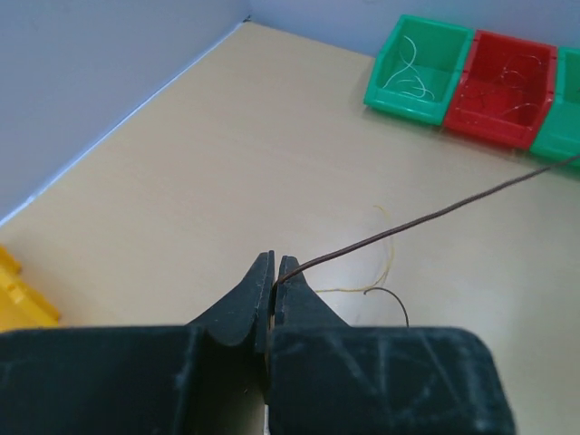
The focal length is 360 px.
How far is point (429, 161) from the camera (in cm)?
50.6
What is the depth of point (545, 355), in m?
0.359
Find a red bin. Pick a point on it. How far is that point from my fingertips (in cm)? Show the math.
Where the fingertips would meet: at (278, 261), depth ~ 14.9 cm
Red bin: at (502, 99), depth ~ 57.2 cm
Forward = object depth - fingertip depth = 57.2 - 14.9 = 42.3 cm
Right of the fingertips ~ 34.8 cm
Down from the fingertips ~ -21.7 cm
Distance = sqrt(forward**2 + right**2 + down**2) = sqrt(42.3**2 + 34.8**2 + (-21.7)**2) = 58.9 cm
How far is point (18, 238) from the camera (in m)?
0.442
